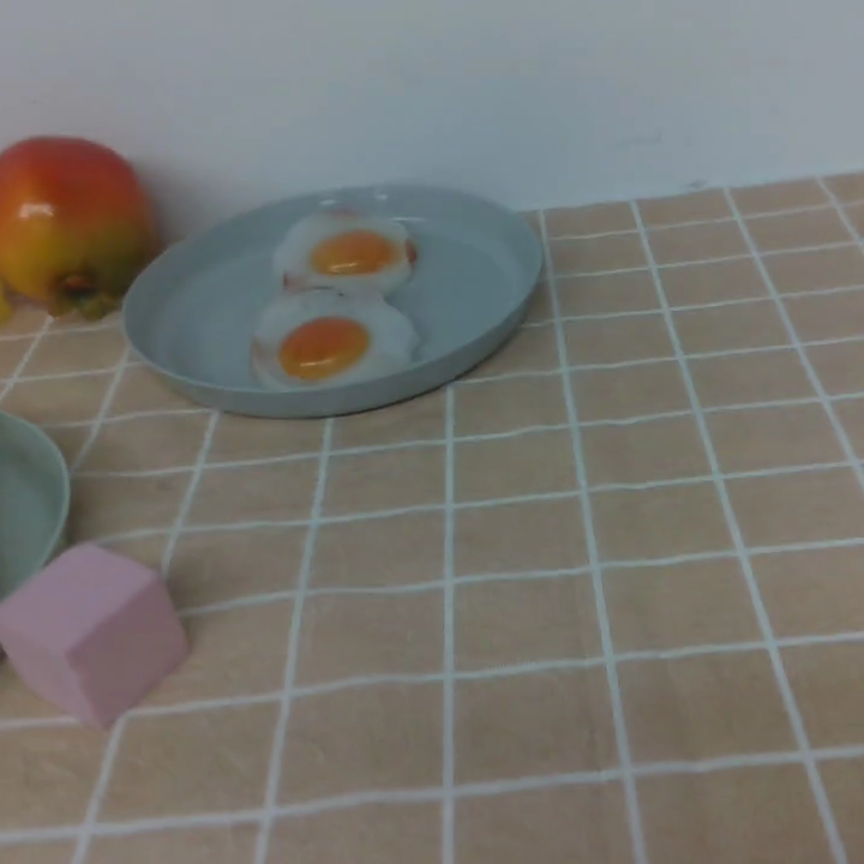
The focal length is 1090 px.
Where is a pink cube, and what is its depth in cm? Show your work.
Location: (87, 625)
Endpoints: (27, 686), (161, 579)
Span in pixels = √((161 - 27)² + (686 - 579)²) = 171 px
Physical span ≈ 5.1 cm
Depth = focal length · physical span / span in pixels = 1090 · 5.1 / 171 = 32.5 cm
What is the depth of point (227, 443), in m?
0.425
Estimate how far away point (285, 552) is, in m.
0.370
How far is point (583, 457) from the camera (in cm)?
39.6
